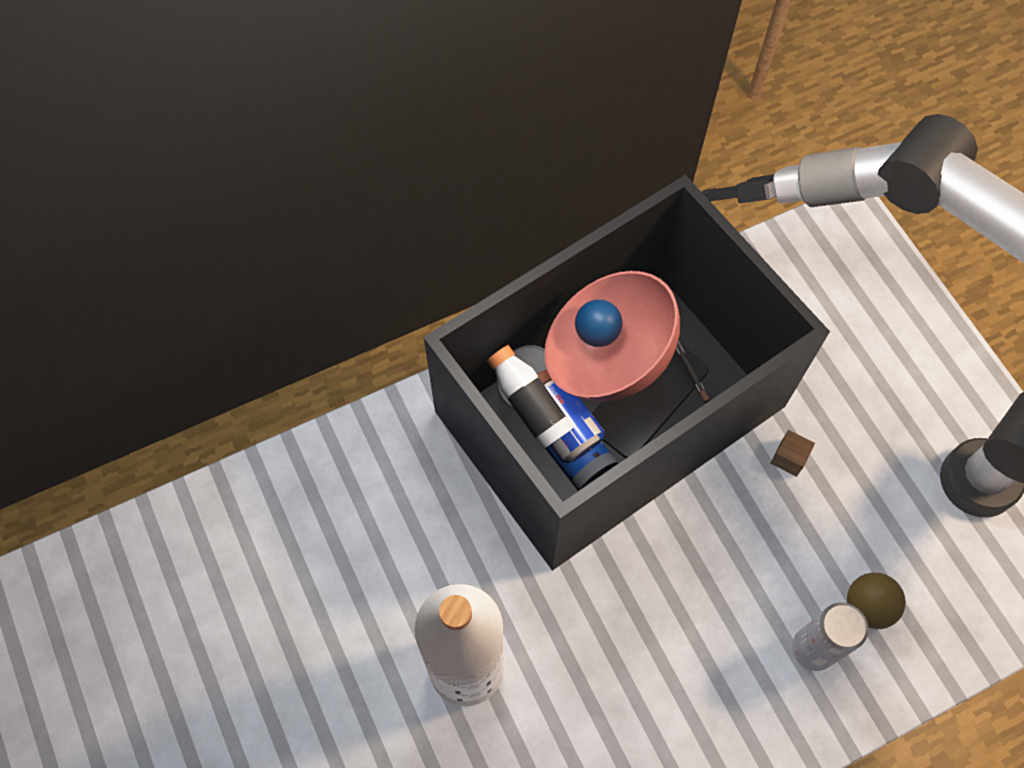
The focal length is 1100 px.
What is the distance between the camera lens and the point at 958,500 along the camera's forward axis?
137.5cm

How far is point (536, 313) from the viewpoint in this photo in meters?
1.355

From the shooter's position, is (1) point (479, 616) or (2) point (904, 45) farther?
(2) point (904, 45)

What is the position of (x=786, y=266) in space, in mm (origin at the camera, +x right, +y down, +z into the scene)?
(382, -164, 1534)

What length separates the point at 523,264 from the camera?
7.035 ft

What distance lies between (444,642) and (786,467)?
558mm

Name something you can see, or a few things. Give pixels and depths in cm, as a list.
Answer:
- bowl (628, 351): 130.6 cm
- ball (877, 599): 127.8 cm

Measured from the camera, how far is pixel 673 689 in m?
1.299

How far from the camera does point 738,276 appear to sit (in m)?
1.332

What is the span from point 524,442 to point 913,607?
518 mm

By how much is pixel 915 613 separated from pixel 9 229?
1.232 m

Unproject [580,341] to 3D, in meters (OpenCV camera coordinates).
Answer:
(0.083, -0.051, 1.329)

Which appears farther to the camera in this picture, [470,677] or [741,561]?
[741,561]

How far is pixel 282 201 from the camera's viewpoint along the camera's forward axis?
1.623 metres

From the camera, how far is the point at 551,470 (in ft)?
4.615

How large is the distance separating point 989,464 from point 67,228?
1206 millimetres

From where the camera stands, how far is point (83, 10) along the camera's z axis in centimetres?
118.0

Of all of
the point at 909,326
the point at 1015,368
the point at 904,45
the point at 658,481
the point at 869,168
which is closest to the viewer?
the point at 869,168
